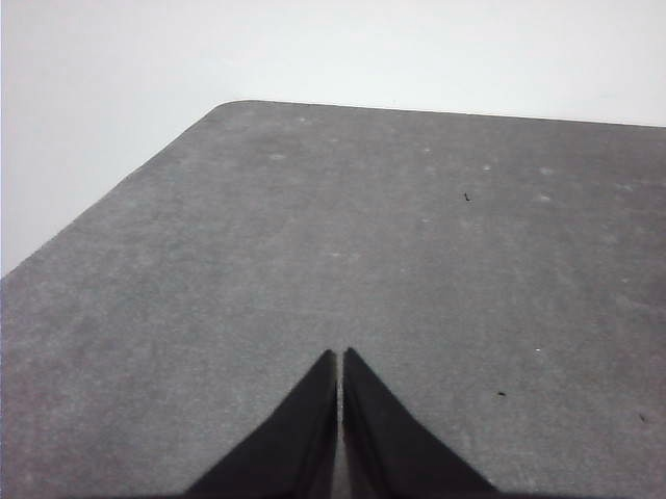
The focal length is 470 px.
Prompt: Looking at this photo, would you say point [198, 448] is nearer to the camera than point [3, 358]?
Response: Yep.

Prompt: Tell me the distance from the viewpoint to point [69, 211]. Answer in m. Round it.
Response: Approx. 0.81 m.

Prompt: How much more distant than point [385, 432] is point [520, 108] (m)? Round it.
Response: Approx. 0.59 m.

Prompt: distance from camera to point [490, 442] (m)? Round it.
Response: Approx. 0.24 m.

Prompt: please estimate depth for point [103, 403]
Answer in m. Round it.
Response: Approx. 0.25 m.

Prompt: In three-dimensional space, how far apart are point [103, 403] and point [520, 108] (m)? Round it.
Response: Approx. 0.63 m.

